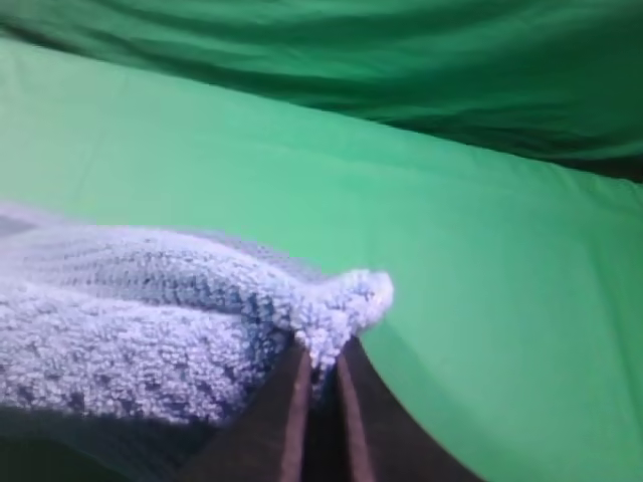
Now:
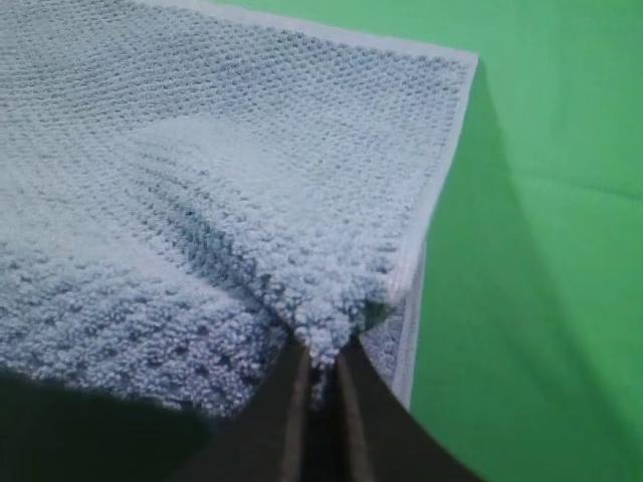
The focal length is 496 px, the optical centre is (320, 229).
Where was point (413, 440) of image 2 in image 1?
on the gripper
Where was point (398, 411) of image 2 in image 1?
on the gripper
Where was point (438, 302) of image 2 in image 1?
out of view
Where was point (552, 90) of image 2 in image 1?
hidden
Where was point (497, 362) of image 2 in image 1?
out of view
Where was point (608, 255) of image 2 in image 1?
out of view
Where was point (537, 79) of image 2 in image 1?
hidden
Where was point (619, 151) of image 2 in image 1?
out of view
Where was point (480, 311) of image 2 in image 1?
out of view
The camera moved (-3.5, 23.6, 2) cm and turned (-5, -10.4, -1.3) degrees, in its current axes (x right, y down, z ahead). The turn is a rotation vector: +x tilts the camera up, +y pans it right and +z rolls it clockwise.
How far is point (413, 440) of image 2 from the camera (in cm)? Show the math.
Match in image 1: it moves with the camera, so can't triangulate
Depth by eye ≈ 7.7 cm
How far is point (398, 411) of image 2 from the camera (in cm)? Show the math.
Match in image 1: it moves with the camera, so can't triangulate
Depth by eye ≈ 8.5 cm
